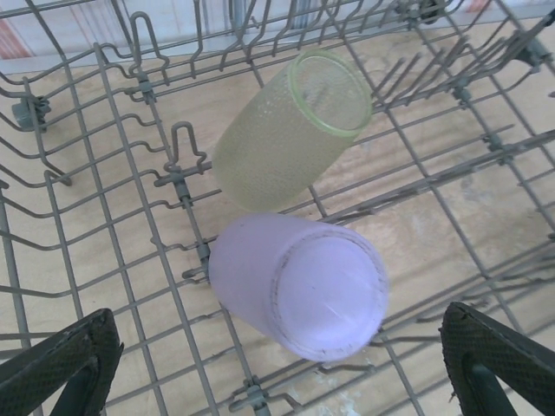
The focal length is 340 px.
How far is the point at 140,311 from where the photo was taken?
0.944 ft

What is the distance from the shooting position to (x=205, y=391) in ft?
0.671

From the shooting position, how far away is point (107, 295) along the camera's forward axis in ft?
0.954

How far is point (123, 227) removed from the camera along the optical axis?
1.023 feet

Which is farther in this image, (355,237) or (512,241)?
(512,241)

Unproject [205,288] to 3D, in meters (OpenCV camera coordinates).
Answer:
(-0.061, 0.073, 0.301)

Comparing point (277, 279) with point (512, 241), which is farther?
point (512, 241)

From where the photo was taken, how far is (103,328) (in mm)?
90

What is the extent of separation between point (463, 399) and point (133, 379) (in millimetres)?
264

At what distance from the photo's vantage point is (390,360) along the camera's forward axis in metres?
0.288

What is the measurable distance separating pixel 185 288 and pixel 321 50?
220mm

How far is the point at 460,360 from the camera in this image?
0.278 ft

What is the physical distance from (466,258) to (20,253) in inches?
16.56

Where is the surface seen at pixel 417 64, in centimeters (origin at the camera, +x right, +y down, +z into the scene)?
(17.6, -17.3, 41.2)

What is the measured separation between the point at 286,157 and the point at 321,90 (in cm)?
4.4

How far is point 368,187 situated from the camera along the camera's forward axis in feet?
1.141

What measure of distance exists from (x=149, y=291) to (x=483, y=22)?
1.809 ft

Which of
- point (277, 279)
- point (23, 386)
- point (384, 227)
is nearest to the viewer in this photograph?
point (23, 386)

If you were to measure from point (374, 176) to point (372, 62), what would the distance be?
15.4 cm

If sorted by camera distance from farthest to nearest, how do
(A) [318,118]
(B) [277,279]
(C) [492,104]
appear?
1. (C) [492,104]
2. (A) [318,118]
3. (B) [277,279]

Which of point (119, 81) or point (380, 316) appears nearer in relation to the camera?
point (380, 316)

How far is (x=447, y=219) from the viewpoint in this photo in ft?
1.129

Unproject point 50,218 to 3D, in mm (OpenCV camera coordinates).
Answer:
(-210, 12, 315)
